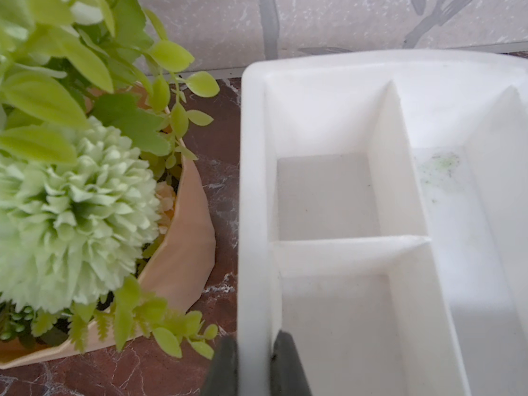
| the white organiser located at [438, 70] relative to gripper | Right by 7.4 cm, up by 6.4 cm, forward by 7.0 cm |
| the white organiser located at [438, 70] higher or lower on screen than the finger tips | Higher |
